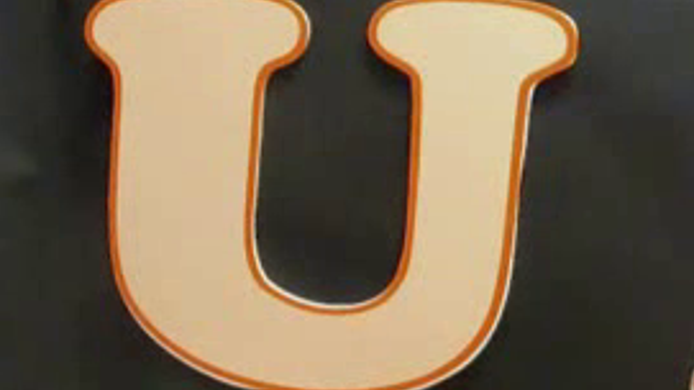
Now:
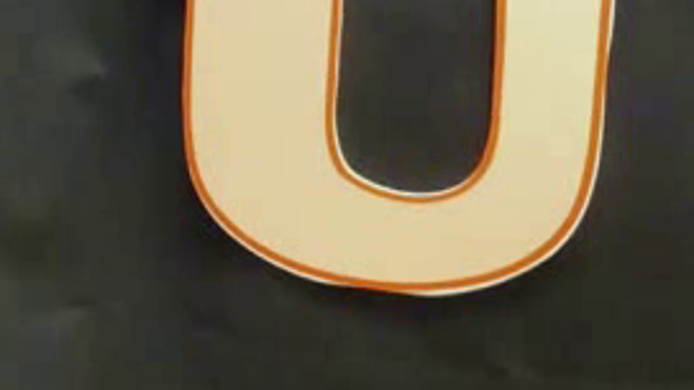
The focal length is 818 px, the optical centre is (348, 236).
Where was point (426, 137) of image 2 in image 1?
[343, 250]
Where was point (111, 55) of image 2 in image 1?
[42, 154]
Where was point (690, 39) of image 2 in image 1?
[607, 151]
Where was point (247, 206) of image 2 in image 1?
[169, 313]
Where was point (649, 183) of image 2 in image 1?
[562, 295]
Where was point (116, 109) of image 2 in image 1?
[46, 208]
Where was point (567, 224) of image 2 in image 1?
[480, 336]
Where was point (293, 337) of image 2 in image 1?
out of view
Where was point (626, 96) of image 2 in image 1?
[540, 207]
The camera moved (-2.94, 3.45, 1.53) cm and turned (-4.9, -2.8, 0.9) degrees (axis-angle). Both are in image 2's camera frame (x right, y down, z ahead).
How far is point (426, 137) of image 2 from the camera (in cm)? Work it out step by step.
Match in image 1: (343, 250)
Lens distortion: too large to triangulate
Estimated depth ≈ 54.4 cm
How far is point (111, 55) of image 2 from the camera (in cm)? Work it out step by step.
Match in image 1: (42, 154)
Lens distortion: too large to triangulate
Estimated depth ≈ 57.5 cm
